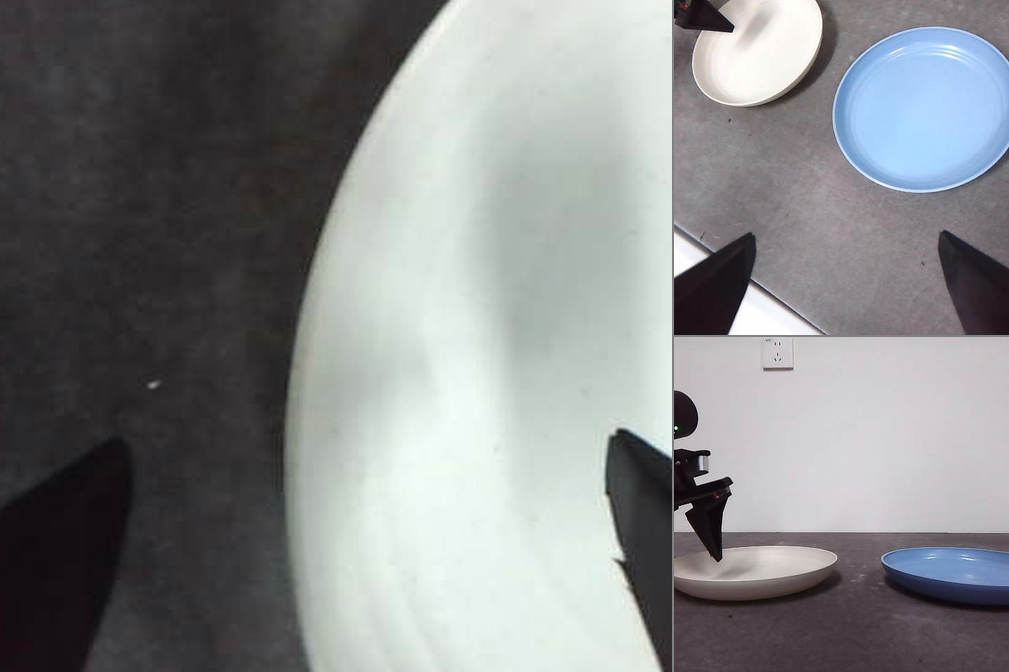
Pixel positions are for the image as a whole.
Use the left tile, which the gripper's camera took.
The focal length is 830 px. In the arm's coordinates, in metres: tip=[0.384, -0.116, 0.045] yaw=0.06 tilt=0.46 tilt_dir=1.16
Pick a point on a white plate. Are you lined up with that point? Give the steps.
White plate: at (633, 276)
Going straight down, the gripper lands at: (371, 451)
Error right in the picture ≈ 0.052 m
Error up in the picture ≈ 0.027 m
Picture right, in the arm's axes = (cos(yaw), sin(yaw)) = (cos(0.06), sin(0.06)) = (0.998, 0.060)
Picture up, in the arm's axes = (-sin(yaw), cos(yaw)) = (-0.060, 0.998)
Move = error right × picture right + error up × picture up = 0.052 × (0.998, 0.060) + 0.027 × (-0.060, 0.998) = (0.050, 0.030) m
New position = tip + move = (0.384, -0.116) + (0.050, 0.030) = (0.434, -0.086) m
Distance to move = √(0.050² + 0.030²) = 0.058 m
Lined up (within 0.02 m)? 0.058 ≥ 0.02, so no
